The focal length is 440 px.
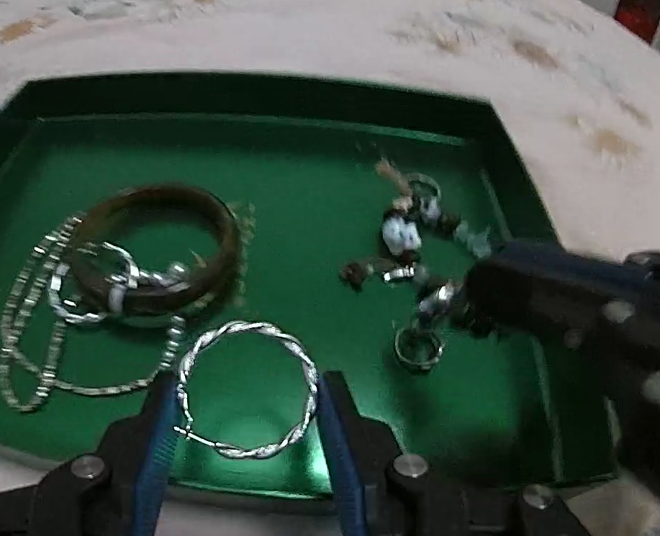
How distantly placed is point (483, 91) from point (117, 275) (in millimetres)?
293

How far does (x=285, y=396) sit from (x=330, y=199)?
10.5 centimetres

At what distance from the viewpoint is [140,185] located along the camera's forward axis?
0.212 meters

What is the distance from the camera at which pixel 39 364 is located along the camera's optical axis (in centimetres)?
14.4

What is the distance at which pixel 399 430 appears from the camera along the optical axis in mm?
153

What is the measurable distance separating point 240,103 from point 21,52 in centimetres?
26.7

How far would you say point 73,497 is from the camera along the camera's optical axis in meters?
0.060

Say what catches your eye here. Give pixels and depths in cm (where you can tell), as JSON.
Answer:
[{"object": "dark brown bangle", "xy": [158, 255]}, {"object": "green tray", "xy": [127, 98], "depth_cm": 23.9}, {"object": "twisted silver bangle", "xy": [246, 392]}, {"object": "silver chain", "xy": [8, 344]}]

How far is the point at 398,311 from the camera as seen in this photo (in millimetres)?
185

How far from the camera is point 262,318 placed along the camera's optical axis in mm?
174

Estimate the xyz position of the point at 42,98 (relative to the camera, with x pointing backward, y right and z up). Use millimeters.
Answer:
(-230, -184, 114)

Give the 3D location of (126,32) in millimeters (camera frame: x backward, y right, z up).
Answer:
(-332, -178, 219)

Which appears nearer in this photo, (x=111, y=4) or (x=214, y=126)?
(x=214, y=126)

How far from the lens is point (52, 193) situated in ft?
0.662

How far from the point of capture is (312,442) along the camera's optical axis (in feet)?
0.480

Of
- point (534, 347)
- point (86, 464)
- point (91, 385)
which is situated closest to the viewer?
point (86, 464)

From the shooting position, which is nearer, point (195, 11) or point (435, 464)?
point (435, 464)

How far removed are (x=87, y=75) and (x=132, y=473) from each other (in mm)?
248
